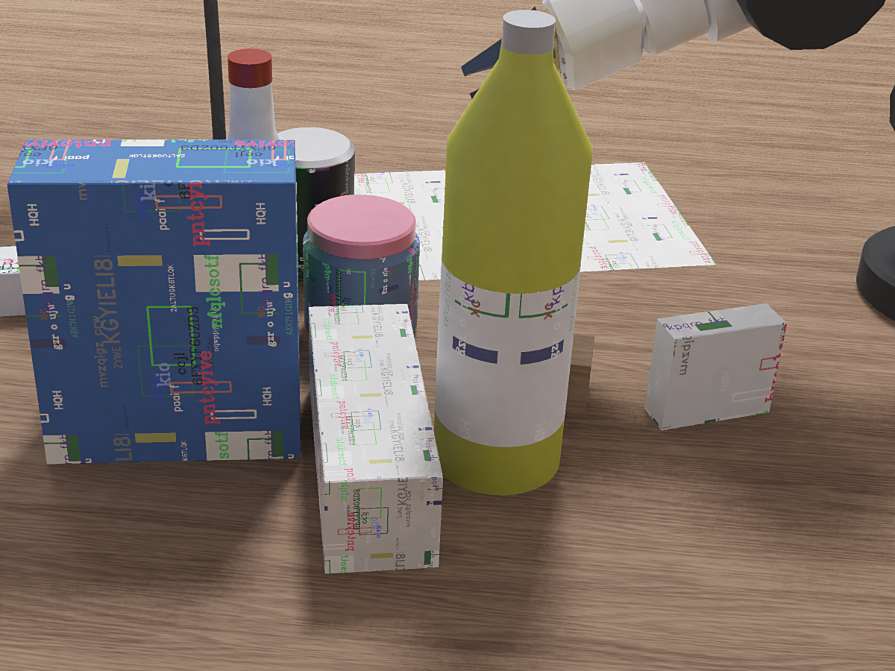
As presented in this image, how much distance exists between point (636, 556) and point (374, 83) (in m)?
0.800

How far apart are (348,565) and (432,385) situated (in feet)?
0.703

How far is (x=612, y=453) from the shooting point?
0.950 meters

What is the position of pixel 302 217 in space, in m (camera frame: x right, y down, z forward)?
(-0.117, -0.095, 1.098)

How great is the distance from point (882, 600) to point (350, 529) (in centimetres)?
32.8

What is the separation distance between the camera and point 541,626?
803 mm

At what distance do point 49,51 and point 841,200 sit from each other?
34.93 inches

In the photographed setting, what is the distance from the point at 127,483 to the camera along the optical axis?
90.0cm

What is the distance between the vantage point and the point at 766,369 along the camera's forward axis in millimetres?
976

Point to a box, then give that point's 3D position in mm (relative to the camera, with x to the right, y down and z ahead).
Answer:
(373, 441), at (-45, 65, 830)

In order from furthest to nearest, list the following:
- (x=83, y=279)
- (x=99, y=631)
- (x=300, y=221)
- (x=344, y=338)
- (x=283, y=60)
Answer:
(x=283, y=60), (x=300, y=221), (x=344, y=338), (x=83, y=279), (x=99, y=631)

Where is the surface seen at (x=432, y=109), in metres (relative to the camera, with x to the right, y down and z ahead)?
(-0.016, -0.241, 1.456)

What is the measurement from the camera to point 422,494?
2.656 feet

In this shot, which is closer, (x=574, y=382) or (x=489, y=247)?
(x=489, y=247)

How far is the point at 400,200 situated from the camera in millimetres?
1270

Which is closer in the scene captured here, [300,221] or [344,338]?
[344,338]

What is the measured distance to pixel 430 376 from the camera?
1.023 m

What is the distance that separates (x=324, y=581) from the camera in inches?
32.61

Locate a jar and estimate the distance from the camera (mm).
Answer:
[361,254], 997 mm
